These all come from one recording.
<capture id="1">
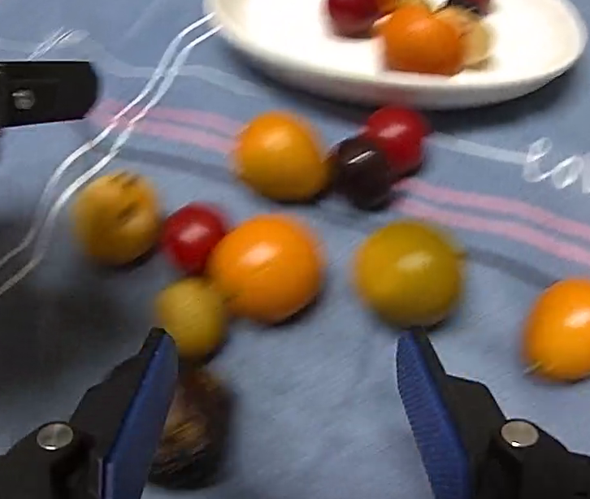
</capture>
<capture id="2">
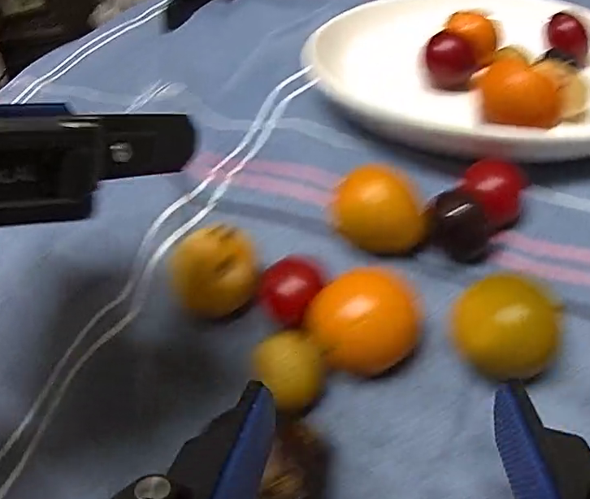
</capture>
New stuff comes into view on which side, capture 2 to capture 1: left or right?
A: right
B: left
A
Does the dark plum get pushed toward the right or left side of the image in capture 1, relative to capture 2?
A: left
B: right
A
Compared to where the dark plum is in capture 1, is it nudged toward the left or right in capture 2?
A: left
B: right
B
